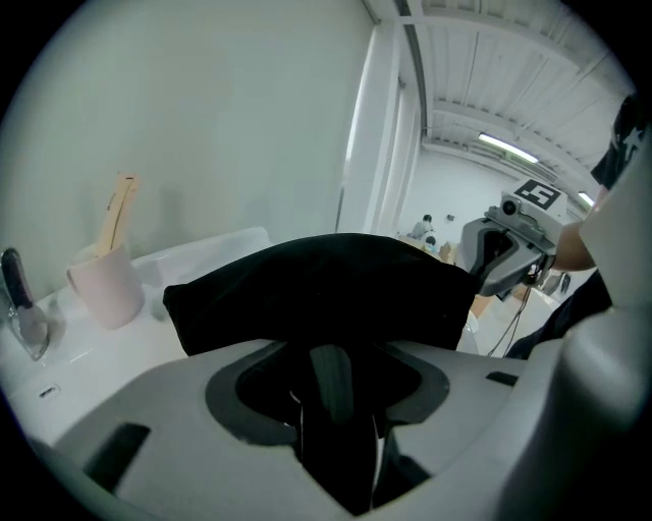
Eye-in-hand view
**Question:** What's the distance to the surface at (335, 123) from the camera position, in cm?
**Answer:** 65.9 centimeters

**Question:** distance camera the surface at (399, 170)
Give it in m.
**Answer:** 1.580 meters

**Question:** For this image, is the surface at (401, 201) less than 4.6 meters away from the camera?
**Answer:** yes

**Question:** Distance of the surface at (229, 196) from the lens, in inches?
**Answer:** 15.5 inches

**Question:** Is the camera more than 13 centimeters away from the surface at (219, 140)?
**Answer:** yes

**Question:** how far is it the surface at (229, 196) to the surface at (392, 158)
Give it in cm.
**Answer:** 186.5 centimeters

